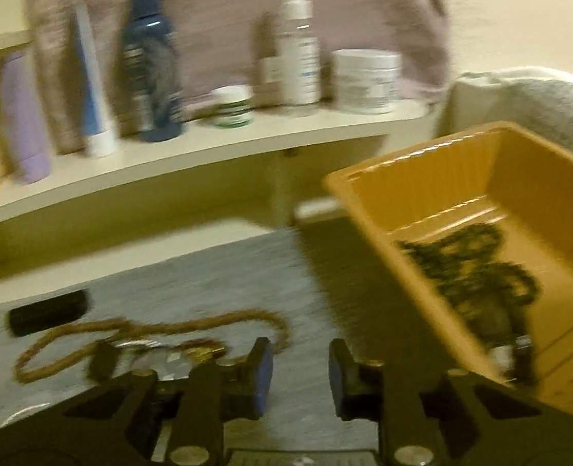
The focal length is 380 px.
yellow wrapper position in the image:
No yellow wrapper visible
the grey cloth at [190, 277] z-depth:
29.9 centimeters
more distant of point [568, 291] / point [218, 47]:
Point [218, 47]
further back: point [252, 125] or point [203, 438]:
Point [252, 125]
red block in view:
False
